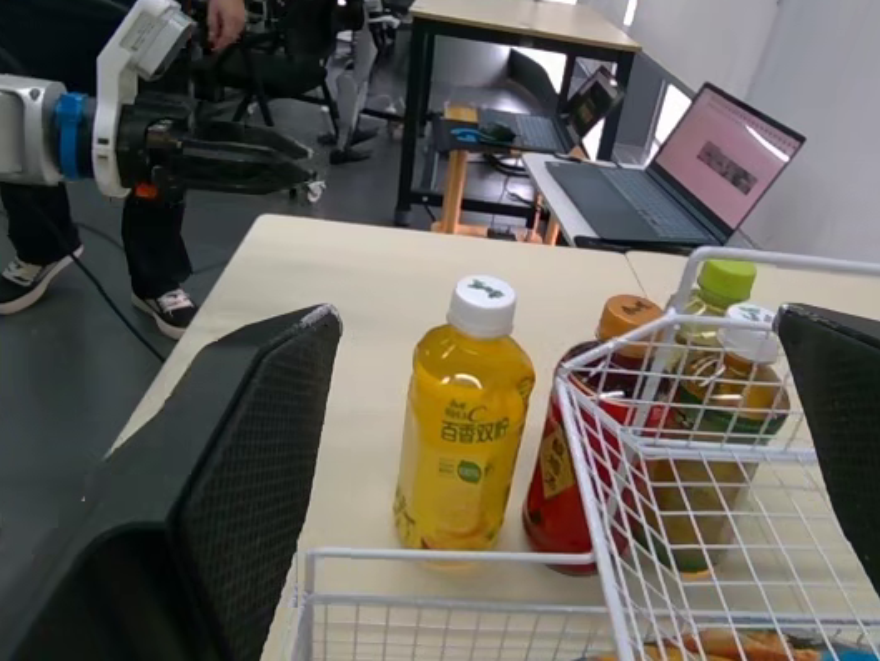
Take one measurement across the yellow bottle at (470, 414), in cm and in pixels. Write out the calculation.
Actual size ≈ 5.8 cm
Edges: (406, 406), (524, 421)
Apparent size = √((524 − 406)² + (421 − 406)²) = 119 px
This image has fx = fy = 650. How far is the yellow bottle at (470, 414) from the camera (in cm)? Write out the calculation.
Distance = focal length × actual size ÷ apparent size = 650 × 5.8 ÷ 119 = 31.7 cm
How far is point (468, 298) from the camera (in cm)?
29.3
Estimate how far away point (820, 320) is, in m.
0.09
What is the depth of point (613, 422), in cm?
22.7
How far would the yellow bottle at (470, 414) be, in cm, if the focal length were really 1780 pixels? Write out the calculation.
Distance = focal length × actual size ÷ apparent size = 1780 × 5.8 ÷ 119 = 86.8 cm
